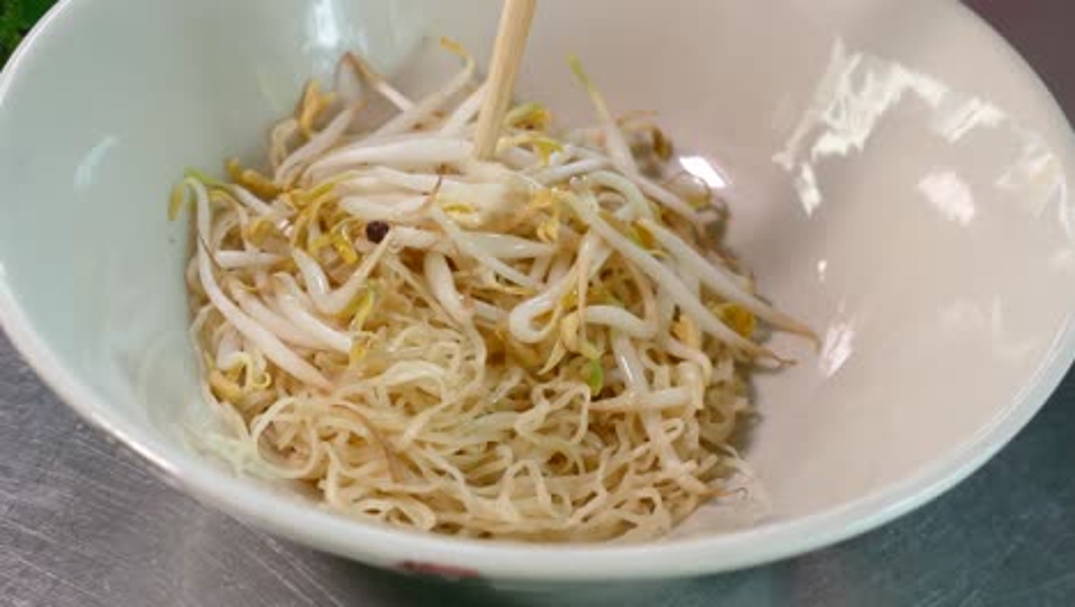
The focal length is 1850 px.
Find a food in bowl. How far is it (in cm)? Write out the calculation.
Pixel: (472, 318)
Endpoints: (173, 212), (747, 392)
Size in pixels = sqrt((747 - 173)^2 + (392 - 212)^2) = 602 px
Actual size ≈ 11.5 cm
Depth = focal length * actual size / size in pixels = 1850 * 11.5 / 602 = 35.3 cm
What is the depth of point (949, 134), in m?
0.362
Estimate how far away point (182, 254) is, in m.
0.364
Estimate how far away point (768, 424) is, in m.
0.362
